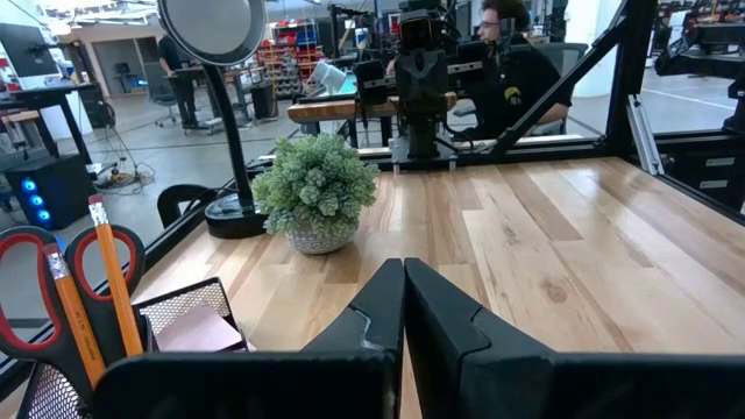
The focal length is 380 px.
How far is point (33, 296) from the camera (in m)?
2.043
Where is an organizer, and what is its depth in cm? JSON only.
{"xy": [175, 303], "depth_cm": 33.3}
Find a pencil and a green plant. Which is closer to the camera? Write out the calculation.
Pencil: pixel (120, 295), depth ~ 20.9 cm
Green plant: pixel (317, 187), depth ~ 40.4 cm
Depths: 20.9 < 40.4
Closer to the camera: pencil
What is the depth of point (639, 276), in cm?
37.0
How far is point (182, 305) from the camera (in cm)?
33.7
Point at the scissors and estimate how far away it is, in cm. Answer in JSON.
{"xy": [55, 353], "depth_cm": 19.9}
